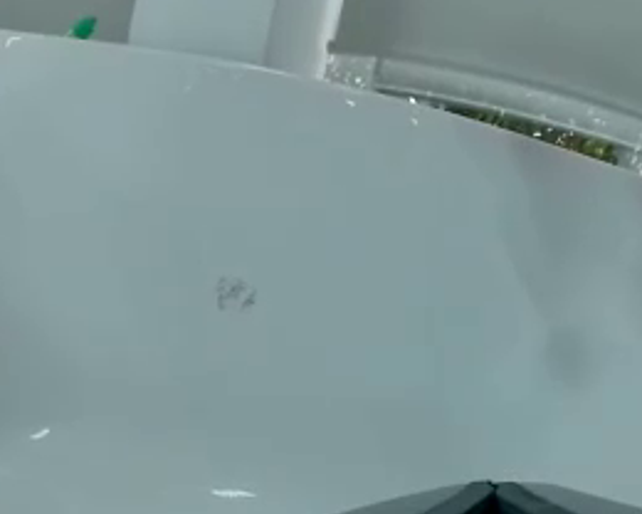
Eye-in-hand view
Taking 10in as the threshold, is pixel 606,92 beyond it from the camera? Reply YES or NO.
YES
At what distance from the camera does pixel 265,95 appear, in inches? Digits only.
13.4
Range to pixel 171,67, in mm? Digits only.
372
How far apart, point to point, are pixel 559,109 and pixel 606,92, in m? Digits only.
0.290
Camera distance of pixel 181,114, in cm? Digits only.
37.2
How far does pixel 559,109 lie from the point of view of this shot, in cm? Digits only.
66.7
